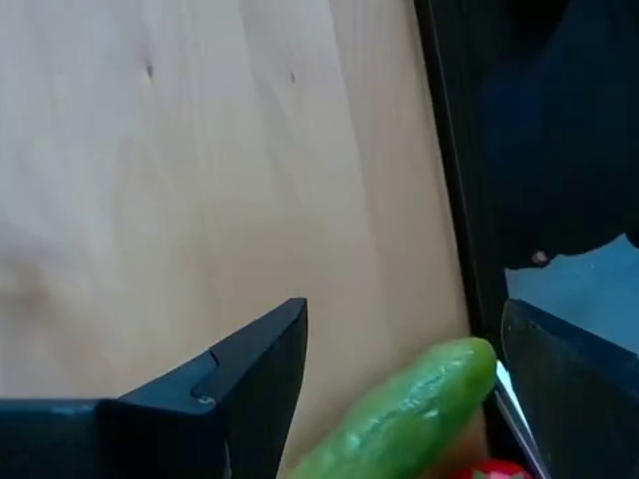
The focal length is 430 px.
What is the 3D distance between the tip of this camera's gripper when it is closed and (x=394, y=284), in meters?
0.14

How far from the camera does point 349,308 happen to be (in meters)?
0.24

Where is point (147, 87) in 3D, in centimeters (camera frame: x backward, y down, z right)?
(-21.7, -7.4, -8.3)

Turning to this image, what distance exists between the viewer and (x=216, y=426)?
0.06m

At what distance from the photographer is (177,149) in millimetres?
220

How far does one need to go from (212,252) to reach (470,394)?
0.15m

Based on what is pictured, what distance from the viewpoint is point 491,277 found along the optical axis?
253mm

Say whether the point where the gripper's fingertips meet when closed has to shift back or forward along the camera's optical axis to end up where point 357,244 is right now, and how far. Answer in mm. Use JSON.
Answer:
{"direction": "forward", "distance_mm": 132}

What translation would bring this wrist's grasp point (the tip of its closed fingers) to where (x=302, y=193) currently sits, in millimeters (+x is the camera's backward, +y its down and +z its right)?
(-125, -45, -27)

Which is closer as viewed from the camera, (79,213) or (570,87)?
(79,213)

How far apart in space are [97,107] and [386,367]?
0.20 meters

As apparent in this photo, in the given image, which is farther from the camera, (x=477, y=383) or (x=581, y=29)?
(x=581, y=29)

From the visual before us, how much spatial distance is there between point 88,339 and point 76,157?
8.8cm

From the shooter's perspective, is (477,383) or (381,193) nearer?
(477,383)

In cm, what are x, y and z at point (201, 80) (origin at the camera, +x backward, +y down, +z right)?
(-22.1, -8.0, -5.9)

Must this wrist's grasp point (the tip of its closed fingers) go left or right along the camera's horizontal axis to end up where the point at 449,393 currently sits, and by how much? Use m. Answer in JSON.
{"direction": "right", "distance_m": 0.044}

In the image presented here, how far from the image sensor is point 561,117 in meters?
0.26

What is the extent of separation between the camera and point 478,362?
0.683 feet

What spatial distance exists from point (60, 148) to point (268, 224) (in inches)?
4.03

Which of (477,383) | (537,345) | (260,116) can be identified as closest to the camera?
(537,345)

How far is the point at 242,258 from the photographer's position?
22.8cm

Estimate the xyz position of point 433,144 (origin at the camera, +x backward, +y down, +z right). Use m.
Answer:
(-0.247, -0.055, 0.066)

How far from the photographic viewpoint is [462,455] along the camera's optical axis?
0.835 feet

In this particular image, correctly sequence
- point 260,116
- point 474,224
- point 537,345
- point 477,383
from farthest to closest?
point 474,224 → point 260,116 → point 477,383 → point 537,345

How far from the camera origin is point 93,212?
8.44 inches

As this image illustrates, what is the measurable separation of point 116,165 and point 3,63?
0.208 ft

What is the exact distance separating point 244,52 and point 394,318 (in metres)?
0.17
